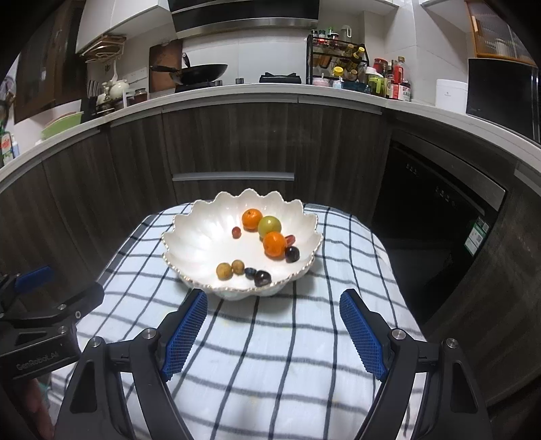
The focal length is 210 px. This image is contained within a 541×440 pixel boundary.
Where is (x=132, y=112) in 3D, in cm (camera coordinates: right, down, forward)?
(-65.3, -55.9, 67.8)

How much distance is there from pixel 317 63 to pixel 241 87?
2.118ft

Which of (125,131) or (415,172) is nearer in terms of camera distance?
(415,172)

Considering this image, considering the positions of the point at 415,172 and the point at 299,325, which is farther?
the point at 415,172

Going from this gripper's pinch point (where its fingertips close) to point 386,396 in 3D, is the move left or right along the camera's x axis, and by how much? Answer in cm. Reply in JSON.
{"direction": "right", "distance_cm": 3.4}

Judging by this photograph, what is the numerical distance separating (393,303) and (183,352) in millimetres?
328

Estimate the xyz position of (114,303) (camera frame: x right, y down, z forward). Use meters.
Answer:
(-0.288, 0.125, 0.280)

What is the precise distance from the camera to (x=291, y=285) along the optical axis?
13.51 inches

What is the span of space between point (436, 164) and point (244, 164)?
0.74 metres

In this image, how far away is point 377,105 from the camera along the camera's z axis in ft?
2.14

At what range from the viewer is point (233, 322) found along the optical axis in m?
0.28

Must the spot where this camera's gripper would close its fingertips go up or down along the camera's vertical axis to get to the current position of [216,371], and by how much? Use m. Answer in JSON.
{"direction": "down", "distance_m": 0.140}

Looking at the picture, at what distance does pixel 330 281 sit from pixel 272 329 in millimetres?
133

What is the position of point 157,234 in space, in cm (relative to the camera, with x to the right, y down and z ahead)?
(-27.6, 0.3, 44.2)

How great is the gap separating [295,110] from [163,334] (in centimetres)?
84.6

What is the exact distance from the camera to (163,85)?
3.367 feet

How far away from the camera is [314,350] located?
246mm

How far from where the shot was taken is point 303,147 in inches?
31.91

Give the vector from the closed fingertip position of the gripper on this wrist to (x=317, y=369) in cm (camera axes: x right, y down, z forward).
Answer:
(5.5, 13.8, 9.4)

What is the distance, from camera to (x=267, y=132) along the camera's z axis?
2.564ft

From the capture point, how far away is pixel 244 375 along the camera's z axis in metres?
0.22

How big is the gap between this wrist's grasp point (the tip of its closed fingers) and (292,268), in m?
0.23

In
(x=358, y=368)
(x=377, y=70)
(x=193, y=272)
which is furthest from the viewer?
(x=377, y=70)

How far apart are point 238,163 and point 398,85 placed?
82.4cm

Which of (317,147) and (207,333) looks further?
(317,147)

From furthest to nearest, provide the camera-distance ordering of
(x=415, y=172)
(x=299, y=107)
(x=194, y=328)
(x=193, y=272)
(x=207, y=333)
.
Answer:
(x=299, y=107) → (x=415, y=172) → (x=193, y=272) → (x=207, y=333) → (x=194, y=328)

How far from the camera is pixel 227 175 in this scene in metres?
0.90
